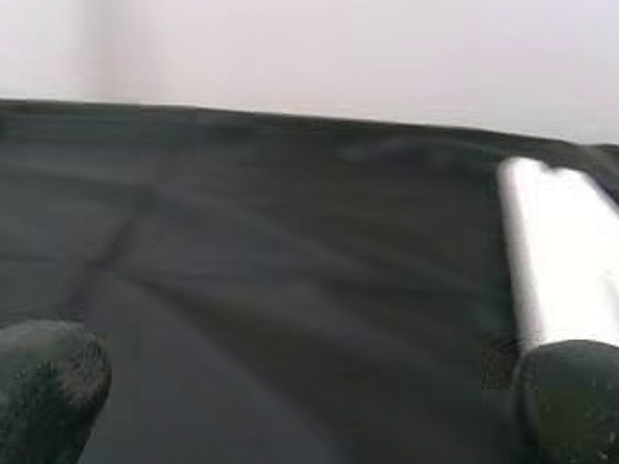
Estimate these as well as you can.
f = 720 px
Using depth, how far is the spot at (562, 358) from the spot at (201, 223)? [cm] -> Looks like 37.7 cm.
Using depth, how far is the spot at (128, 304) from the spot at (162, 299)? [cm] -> Looks like 1.8 cm.
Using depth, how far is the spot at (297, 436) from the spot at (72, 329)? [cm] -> Looks like 21.6 cm.
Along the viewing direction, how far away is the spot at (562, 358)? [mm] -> About 94 mm.
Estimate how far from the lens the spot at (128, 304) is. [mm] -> It's roughly 372 mm from the lens.
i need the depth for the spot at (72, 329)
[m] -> It's roughly 0.089 m from the lens.
